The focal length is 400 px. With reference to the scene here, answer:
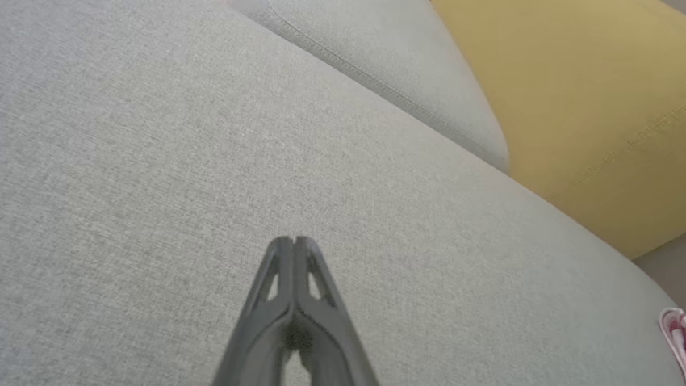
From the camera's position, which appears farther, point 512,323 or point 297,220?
point 512,323

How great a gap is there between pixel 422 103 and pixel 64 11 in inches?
20.74

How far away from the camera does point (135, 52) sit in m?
0.252

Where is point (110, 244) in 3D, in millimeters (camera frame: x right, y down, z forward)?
(-102, 22, 161)

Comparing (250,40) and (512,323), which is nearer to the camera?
(512,323)

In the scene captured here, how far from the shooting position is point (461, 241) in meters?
0.329

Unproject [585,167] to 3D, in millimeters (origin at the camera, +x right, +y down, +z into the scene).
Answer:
(411, -42, 725)

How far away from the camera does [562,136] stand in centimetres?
76.9

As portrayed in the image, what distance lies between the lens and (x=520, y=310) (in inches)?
12.42

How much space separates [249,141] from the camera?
25.7 centimetres

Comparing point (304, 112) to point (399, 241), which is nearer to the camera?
point (399, 241)

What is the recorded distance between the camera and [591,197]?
73.5 centimetres

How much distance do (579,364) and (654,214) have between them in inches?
22.65

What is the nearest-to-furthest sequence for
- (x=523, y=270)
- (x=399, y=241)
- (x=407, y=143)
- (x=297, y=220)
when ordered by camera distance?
(x=297, y=220)
(x=399, y=241)
(x=523, y=270)
(x=407, y=143)

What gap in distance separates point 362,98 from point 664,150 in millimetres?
540

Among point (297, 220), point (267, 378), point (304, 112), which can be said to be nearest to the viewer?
point (267, 378)

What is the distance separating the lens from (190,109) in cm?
24.4

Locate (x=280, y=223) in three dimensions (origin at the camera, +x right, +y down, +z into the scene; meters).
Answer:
(-0.036, 0.017, 0.226)

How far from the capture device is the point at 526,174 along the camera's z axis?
2.623ft

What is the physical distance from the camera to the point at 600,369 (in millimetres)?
335

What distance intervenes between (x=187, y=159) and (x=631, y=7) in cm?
92.5

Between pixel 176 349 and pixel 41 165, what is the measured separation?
0.341 feet

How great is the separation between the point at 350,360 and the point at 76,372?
0.121m
